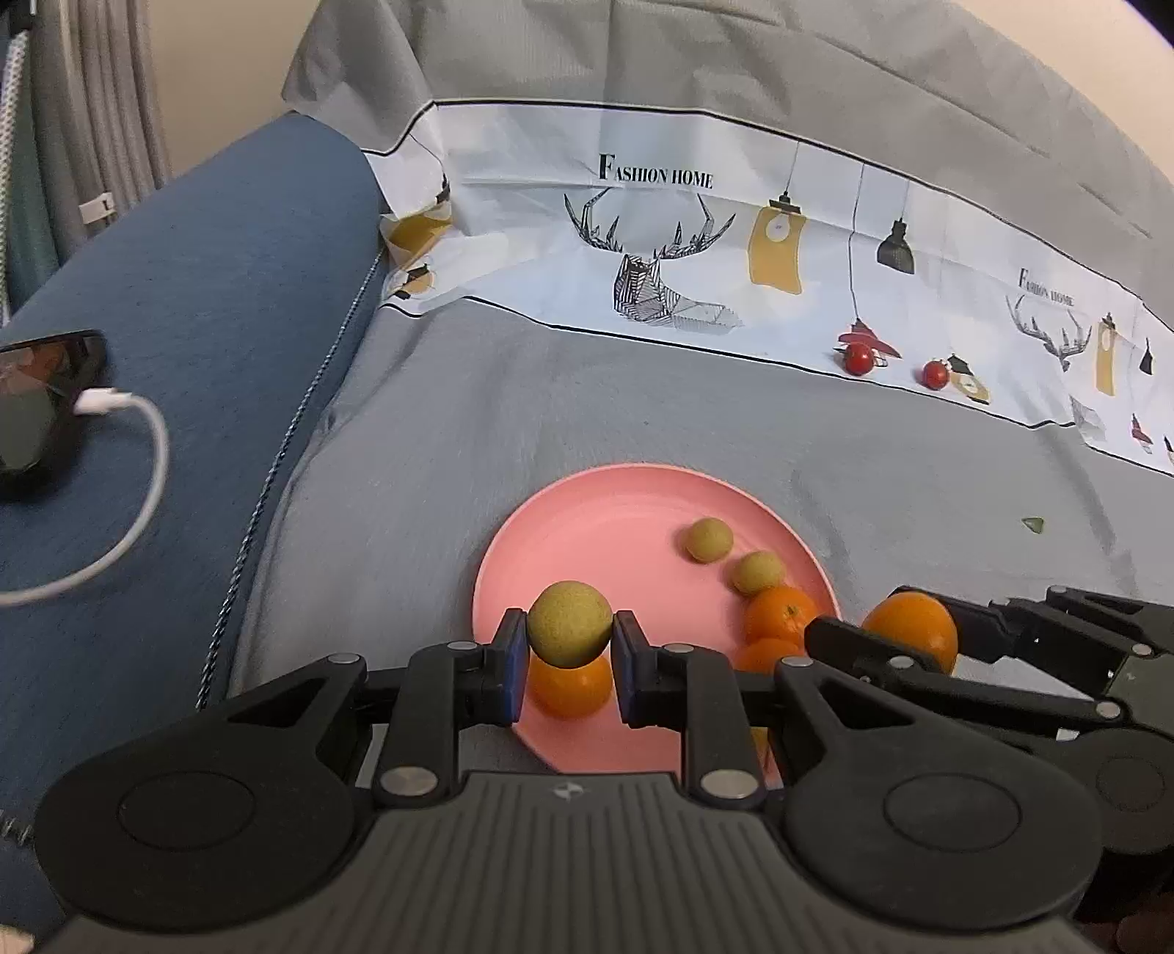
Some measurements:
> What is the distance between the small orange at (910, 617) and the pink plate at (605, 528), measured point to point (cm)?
19.2 centimeters
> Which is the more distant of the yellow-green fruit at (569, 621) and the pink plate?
the pink plate
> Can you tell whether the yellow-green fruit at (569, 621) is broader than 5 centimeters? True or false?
false
